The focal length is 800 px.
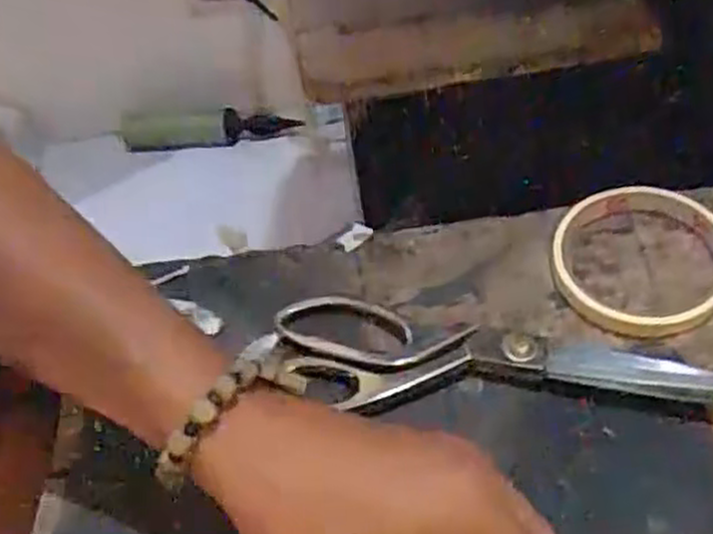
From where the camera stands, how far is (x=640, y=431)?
0.352 m

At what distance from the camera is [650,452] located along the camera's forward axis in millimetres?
345

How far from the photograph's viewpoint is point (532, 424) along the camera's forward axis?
1.180ft

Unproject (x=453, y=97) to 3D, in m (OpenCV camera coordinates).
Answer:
(0.068, -0.119, 0.555)

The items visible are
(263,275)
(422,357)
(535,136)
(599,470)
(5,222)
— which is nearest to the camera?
(5,222)

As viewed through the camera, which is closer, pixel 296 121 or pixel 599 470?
pixel 599 470

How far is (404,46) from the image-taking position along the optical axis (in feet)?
1.806

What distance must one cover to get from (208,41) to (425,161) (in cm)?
65.4

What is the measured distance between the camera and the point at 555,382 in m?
0.370

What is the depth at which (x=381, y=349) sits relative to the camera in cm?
39.2

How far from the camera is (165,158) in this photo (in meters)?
1.163

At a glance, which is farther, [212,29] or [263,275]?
[212,29]

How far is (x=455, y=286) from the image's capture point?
16.85 inches

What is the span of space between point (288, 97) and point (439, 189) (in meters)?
0.654

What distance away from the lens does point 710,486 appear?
1.085 feet

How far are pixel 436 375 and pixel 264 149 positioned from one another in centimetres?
80.2

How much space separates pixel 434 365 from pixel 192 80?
38.03 inches

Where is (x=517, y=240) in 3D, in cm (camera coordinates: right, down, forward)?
(8.9, -1.5, 43.8)

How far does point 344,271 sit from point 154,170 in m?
0.772

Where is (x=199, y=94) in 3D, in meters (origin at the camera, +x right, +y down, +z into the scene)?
(-0.246, -0.272, 1.256)

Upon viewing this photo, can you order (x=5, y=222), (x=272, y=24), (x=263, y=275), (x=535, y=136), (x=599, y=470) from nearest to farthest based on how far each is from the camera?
(x=5, y=222) → (x=599, y=470) → (x=263, y=275) → (x=535, y=136) → (x=272, y=24)

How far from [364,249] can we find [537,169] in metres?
0.216

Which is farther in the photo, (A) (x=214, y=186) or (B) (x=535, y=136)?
(A) (x=214, y=186)
